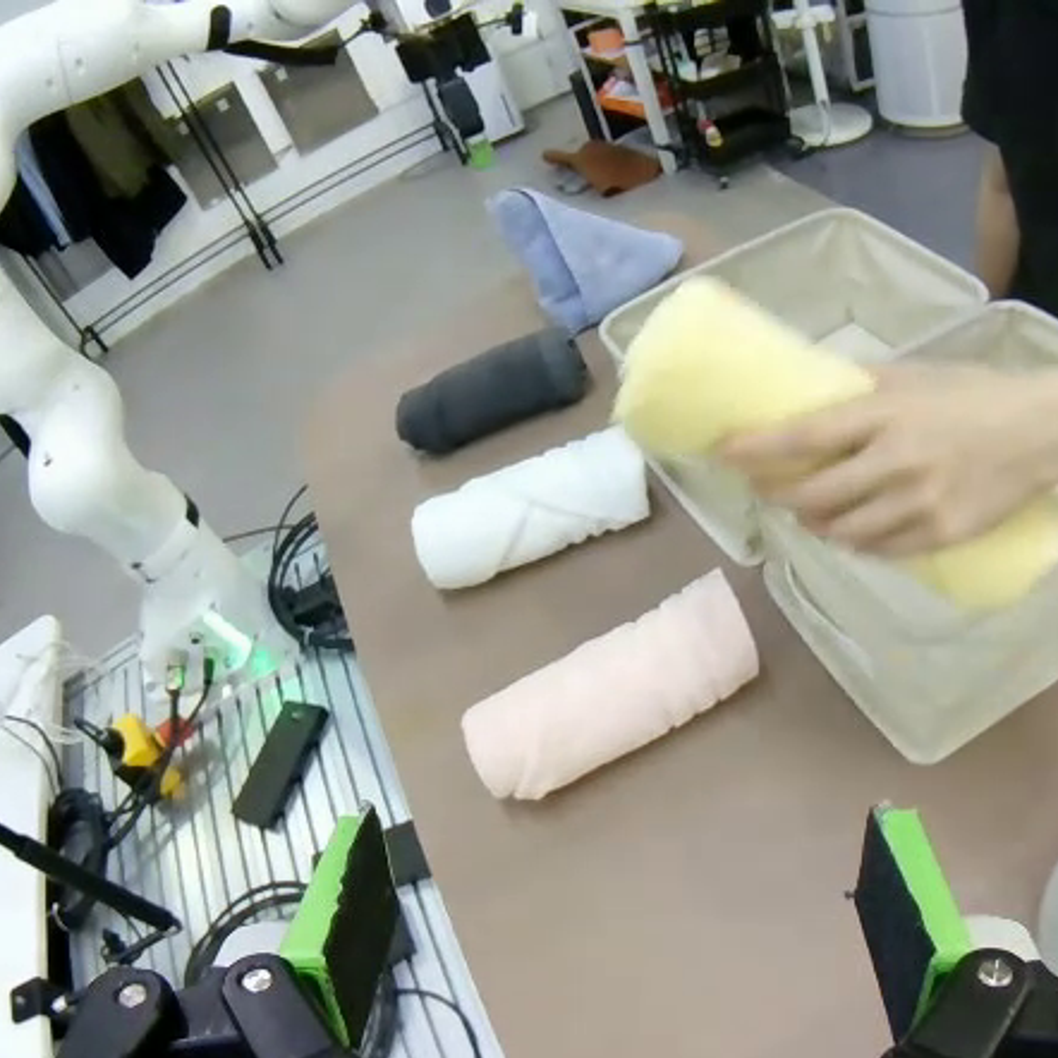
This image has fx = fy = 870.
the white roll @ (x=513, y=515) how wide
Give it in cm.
It measures about 8.4 cm.
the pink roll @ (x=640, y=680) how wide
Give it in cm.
It measures about 8.0 cm.
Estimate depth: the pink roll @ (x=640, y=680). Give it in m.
Roughly 0.591 m.
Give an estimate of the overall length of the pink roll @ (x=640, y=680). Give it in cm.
It measures roughly 21.2 cm.
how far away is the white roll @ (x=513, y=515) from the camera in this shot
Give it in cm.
It's about 73.3 cm away.
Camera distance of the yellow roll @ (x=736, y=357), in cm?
36.1 cm.
